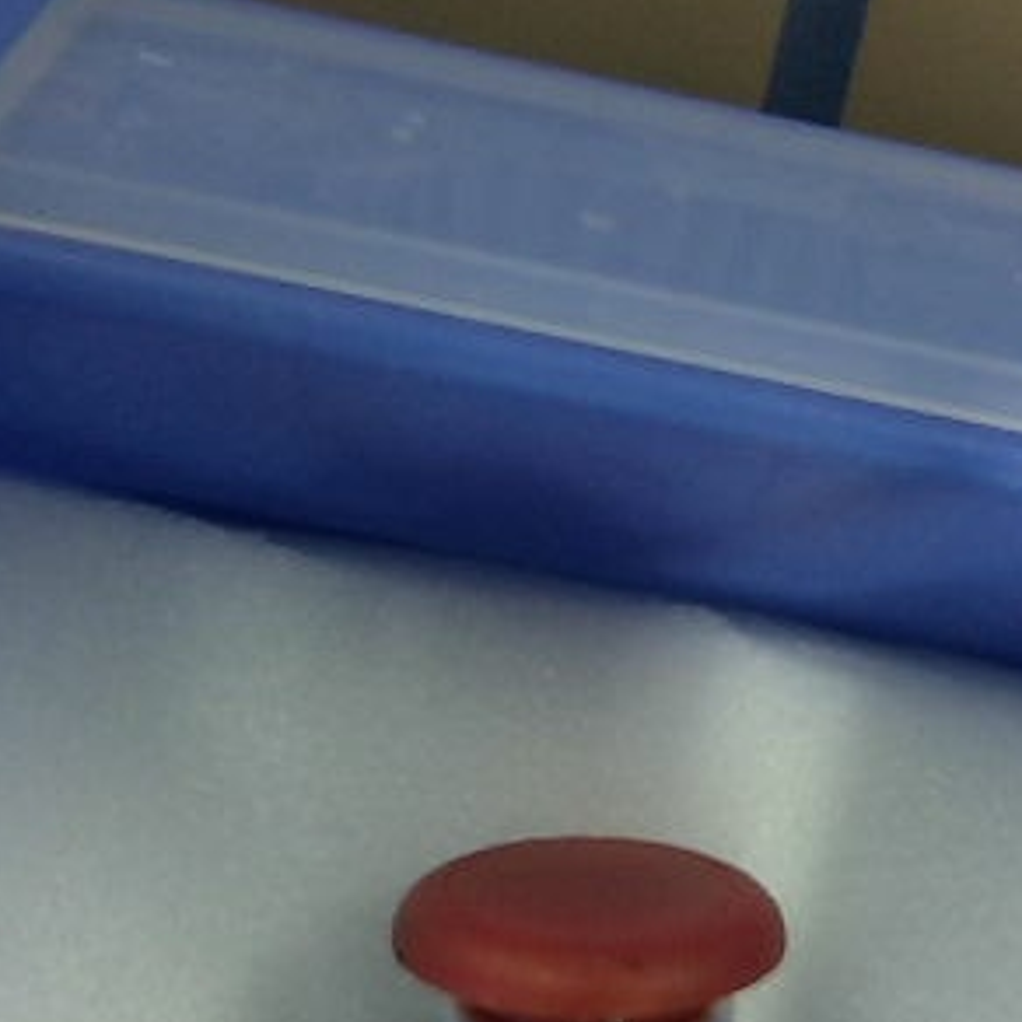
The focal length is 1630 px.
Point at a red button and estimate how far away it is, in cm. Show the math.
Pixel: (582, 946)
Edge pixels: (397, 945), (782, 945)
Size in pixels = 782 − 397 = 385 px
Physical size ≈ 3.7 cm
Depth = focal length × physical size ÷ size in pixels = 1630 × 3.7 ÷ 385 = 15.7 cm
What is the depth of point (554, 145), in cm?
15.0
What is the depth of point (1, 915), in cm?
18.0
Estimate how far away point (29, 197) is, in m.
0.14
